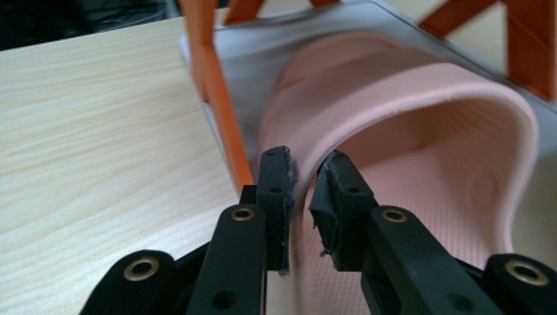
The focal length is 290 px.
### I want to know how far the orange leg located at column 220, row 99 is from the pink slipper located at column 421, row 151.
12.7 centimeters

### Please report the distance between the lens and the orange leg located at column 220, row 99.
14.0 centimeters

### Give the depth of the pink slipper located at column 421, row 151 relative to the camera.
17.9 centimeters

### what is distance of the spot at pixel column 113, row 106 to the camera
24.3 centimeters

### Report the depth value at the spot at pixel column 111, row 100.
24.8 centimeters

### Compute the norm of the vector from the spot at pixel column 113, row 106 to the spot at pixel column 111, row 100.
1.0 centimeters

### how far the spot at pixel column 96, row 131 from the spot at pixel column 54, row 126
3.9 centimeters

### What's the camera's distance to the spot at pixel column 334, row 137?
9.8 centimeters

